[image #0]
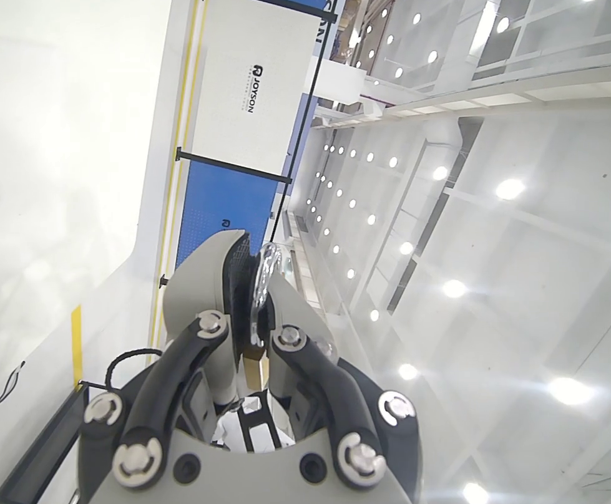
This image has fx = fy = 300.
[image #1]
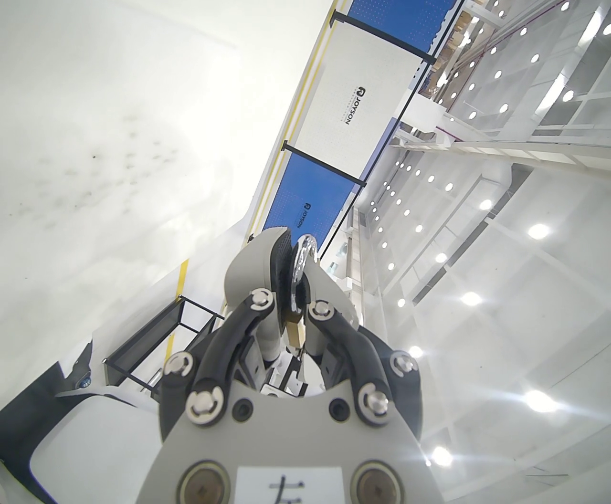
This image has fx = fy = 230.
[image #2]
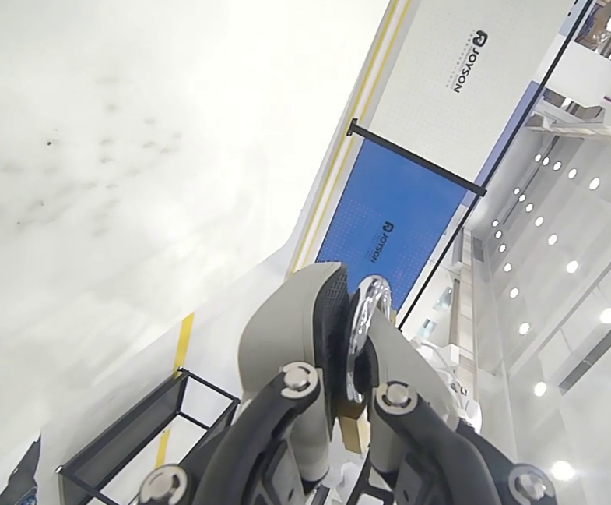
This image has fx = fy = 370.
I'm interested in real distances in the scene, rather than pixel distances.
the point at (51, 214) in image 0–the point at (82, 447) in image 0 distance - 0.328 metres.
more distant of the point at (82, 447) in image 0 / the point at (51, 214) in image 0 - The point at (51, 214) in image 0.
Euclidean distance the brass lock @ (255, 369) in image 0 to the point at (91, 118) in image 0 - 0.356 metres.
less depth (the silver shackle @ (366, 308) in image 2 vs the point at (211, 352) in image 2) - The silver shackle @ (366, 308) in image 2.
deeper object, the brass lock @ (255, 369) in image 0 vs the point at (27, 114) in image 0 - The point at (27, 114) in image 0.
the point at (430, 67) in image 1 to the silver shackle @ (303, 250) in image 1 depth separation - 1.930 metres.
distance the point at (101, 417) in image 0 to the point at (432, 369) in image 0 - 5.839 metres.
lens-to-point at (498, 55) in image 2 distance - 2.301 metres.
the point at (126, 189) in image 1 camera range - 0.204 metres.
